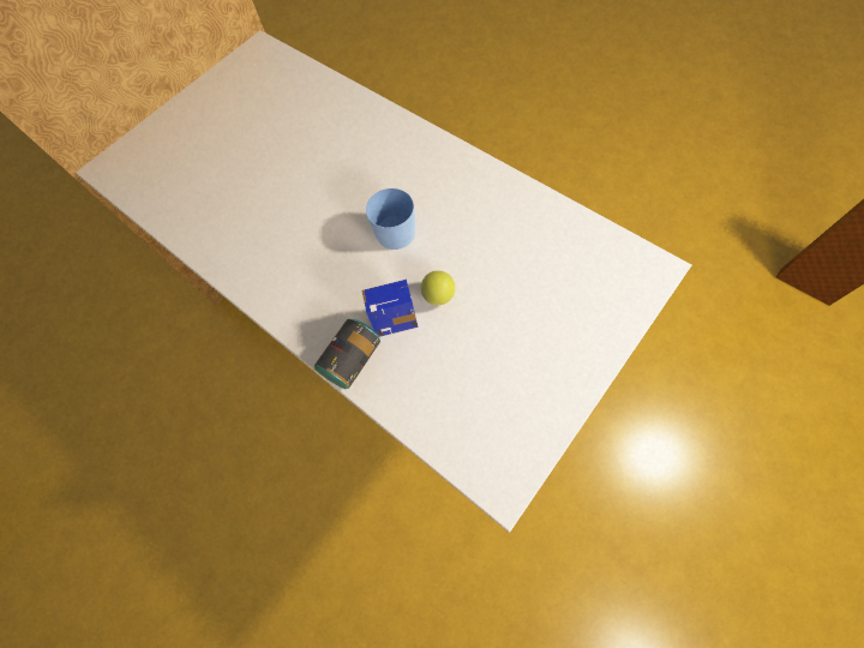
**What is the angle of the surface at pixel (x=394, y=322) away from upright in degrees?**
0

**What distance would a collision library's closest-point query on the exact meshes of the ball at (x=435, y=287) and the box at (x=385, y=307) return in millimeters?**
22

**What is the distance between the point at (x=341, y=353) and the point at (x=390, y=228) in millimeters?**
261

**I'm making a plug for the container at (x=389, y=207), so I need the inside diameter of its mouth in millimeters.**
92

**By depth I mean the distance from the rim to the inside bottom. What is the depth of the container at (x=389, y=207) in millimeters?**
80

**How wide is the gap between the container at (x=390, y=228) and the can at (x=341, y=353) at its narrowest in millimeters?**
184

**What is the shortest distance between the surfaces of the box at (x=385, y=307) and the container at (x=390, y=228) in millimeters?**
131

